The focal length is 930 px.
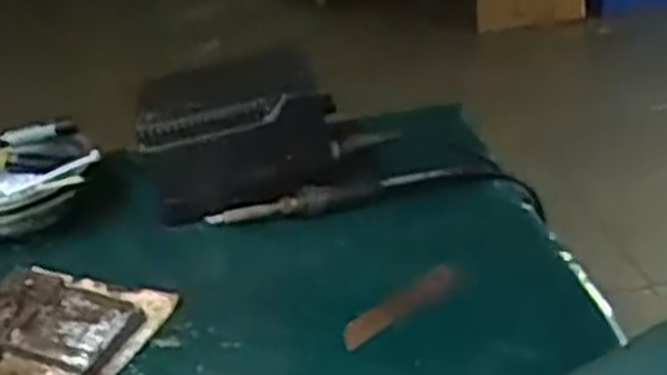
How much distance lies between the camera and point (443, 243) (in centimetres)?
66.2

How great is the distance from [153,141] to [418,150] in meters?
0.208

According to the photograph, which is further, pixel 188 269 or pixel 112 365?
pixel 188 269

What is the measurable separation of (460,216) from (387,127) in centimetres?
11.5

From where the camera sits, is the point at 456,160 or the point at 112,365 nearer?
the point at 112,365

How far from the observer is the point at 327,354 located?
57.3 cm

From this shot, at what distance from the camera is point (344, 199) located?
0.716 m

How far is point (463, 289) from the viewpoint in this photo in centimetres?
64.4

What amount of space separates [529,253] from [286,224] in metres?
0.181

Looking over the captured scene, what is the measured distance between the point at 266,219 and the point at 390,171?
4.08 inches

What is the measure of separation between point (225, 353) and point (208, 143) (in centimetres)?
19.5

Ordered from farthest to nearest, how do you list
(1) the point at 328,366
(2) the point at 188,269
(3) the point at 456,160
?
(3) the point at 456,160 > (2) the point at 188,269 > (1) the point at 328,366

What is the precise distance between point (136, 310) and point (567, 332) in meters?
0.287

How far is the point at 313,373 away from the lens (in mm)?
550

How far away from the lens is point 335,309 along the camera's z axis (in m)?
0.625

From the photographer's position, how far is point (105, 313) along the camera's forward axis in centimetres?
60.9

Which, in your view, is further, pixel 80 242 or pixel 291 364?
pixel 80 242

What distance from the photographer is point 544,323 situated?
632 mm

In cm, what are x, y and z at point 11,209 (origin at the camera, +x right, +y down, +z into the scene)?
(-24.2, 1.7, 69.4)

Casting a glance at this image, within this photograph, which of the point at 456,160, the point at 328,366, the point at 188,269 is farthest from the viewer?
the point at 456,160

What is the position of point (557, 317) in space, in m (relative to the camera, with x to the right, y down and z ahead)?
(0.152, 0.088, 0.641)

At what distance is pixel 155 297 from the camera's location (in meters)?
0.625

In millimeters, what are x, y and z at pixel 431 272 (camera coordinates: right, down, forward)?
(68, 59, 651)
